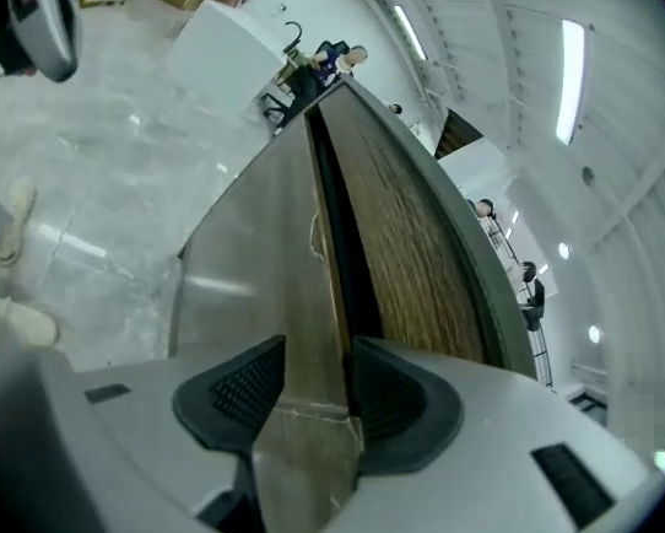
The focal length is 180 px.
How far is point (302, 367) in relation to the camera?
0.428 feet

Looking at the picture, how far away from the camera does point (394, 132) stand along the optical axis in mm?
126

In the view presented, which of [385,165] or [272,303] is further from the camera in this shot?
[272,303]

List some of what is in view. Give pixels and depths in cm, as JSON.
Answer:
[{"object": "cabinet door", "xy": [239, 270], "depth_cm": 22.7}]

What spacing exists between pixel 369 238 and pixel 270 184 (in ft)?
0.624

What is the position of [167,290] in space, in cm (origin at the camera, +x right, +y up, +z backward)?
(-57.8, -10.0, -51.5)

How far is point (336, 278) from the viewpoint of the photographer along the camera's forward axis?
138 mm

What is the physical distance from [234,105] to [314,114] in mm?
1456

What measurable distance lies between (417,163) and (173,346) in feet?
1.961

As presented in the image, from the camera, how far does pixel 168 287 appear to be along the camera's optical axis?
0.521 metres

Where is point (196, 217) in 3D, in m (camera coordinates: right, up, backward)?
(-0.611, 0.209, -0.692)

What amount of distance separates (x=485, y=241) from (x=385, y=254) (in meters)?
0.054

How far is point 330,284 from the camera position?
13.5cm

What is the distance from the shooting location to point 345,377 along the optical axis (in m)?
0.114

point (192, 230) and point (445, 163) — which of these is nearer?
point (192, 230)

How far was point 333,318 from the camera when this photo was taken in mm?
126

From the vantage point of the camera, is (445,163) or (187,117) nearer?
(187,117)

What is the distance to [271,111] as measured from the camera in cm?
166.9
